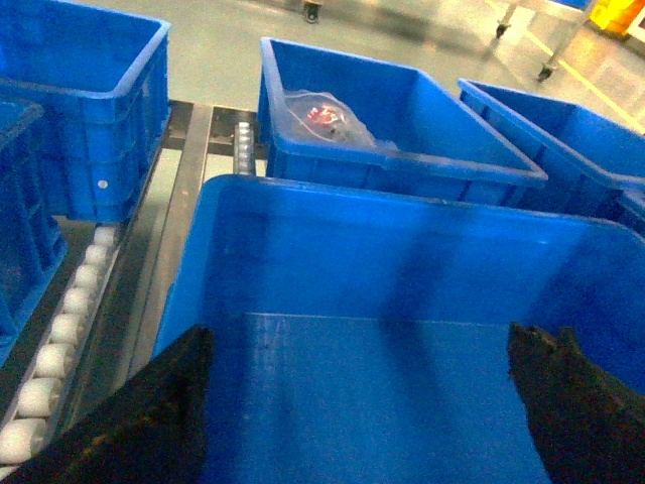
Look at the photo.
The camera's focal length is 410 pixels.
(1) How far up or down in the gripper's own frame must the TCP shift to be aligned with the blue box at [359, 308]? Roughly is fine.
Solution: The up/down move of the end effector in its own frame that lines it up with the blue box at [359, 308] is 21 cm down.
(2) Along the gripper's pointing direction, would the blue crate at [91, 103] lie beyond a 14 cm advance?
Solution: Yes
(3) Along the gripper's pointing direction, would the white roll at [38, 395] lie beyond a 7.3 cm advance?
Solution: Yes
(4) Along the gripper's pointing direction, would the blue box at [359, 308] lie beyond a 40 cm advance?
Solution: No
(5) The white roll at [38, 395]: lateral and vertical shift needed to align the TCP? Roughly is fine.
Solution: Move 25 cm to the left and 20 cm down.
